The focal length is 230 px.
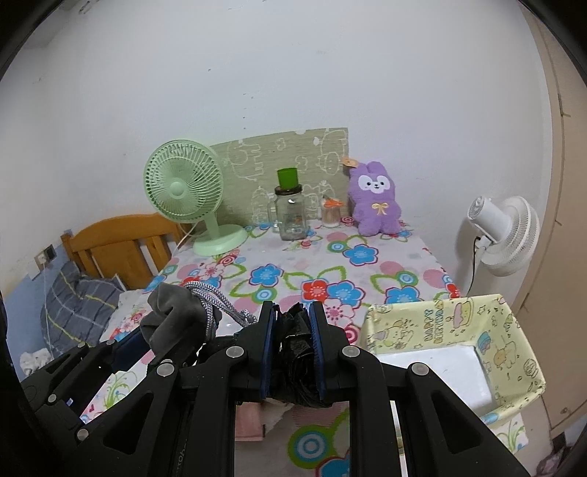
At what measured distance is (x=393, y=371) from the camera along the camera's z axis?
69mm

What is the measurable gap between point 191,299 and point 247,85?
0.65 metres

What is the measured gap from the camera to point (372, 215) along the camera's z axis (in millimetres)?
549

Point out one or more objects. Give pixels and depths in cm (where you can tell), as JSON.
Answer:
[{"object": "swab jar", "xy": [330, 215], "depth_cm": 62.7}, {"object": "white fan", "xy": [506, 235]}, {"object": "yellow patterned box", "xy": [440, 319], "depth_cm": 22.0}, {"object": "green desk fan", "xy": [183, 191], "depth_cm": 46.0}, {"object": "flowered tablecloth", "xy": [330, 264], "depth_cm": 48.4}, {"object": "green cup", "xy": [287, 178], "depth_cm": 53.4}]

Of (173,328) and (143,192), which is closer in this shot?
(173,328)

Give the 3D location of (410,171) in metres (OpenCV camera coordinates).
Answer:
(0.376, -0.253, 0.615)

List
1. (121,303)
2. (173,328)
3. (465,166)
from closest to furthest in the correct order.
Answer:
(173,328), (465,166), (121,303)

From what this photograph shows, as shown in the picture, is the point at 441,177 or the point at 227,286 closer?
the point at 227,286

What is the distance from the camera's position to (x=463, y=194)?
621 mm

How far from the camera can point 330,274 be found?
0.46 m

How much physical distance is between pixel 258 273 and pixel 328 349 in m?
0.42

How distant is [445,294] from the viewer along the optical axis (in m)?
0.34

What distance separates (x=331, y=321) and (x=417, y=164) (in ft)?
1.88

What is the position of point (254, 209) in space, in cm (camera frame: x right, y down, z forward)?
(-11.9, -13.7, 71.8)

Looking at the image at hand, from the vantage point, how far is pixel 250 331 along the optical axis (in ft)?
0.30

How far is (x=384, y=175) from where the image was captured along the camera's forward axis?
0.58m

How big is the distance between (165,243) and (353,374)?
885 mm

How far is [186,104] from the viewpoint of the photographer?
0.54 meters
